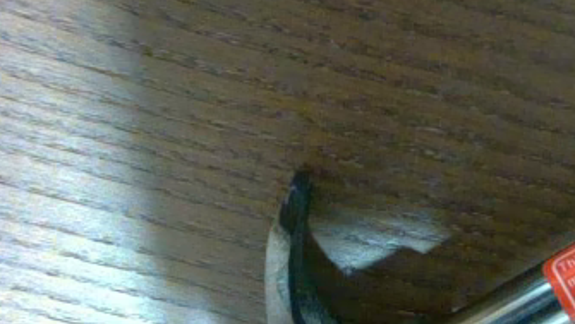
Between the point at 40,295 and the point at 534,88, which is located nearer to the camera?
the point at 534,88

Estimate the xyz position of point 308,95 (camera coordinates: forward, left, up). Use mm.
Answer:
(81, -3, 9)

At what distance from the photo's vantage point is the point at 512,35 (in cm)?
7.3

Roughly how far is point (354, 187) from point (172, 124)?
0.092ft

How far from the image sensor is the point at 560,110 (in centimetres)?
7.6

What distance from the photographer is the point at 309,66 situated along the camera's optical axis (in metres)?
0.079

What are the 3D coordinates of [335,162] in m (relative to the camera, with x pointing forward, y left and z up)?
(0.083, -0.007, 0.000)

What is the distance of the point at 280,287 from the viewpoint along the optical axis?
0.084m

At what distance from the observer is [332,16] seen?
0.251 feet

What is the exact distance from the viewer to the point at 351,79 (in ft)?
0.259

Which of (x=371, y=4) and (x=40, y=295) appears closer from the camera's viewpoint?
(x=371, y=4)

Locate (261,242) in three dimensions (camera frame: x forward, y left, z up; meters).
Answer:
(0.090, 0.004, -0.013)

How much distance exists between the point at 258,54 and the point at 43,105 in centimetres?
3.2

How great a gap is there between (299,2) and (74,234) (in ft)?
0.166

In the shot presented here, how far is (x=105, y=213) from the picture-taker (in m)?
0.092

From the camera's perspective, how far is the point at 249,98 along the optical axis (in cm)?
8.2

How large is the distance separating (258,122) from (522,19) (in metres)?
0.040

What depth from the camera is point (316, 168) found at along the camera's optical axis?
0.084 metres

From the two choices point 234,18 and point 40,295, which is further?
point 40,295

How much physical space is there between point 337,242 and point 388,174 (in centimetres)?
1.4
